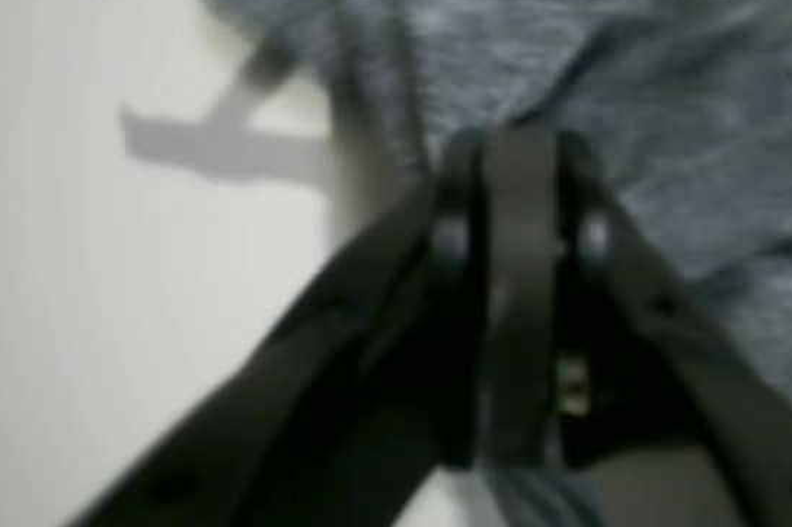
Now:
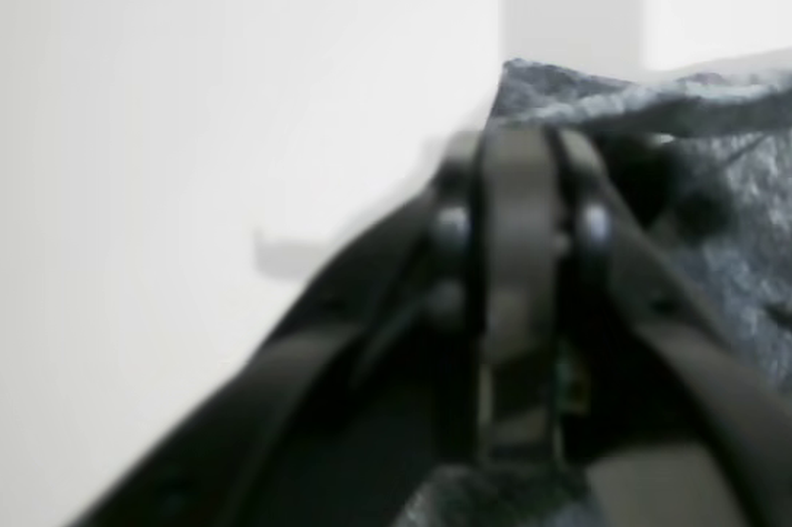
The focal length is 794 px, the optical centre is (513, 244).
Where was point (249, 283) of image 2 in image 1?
[191, 31]
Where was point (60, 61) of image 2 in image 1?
out of view
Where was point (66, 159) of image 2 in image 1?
out of view
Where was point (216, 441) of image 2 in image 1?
on the gripper
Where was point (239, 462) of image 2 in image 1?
on the gripper
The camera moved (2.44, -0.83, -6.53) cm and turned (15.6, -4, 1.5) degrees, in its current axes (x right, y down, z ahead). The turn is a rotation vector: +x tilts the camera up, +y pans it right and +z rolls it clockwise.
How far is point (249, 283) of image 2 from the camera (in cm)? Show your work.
Match in image 1: (191, 31)
Lens distortion: small
Corrected for the turn = (191, 31) rotated by (-15.6, 4, -1.5) degrees = (261, 262)
Parallax in y = 262 - 283 = -21 px
Pixels from centre = 262 - 244 = 18 px
Depth = (focal length × move down - pixels from centre × move ahead) / parallax = (794 × (-0.83) - 18 × (-6.53)) / (-21) = (-659.02 - (-117.54)) / (-21) = -541.48 / (-21) = 25.8 cm
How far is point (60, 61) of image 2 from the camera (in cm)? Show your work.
Match in image 1: out of view, so can't triangulate
Depth by eye ≈ 28.6 cm
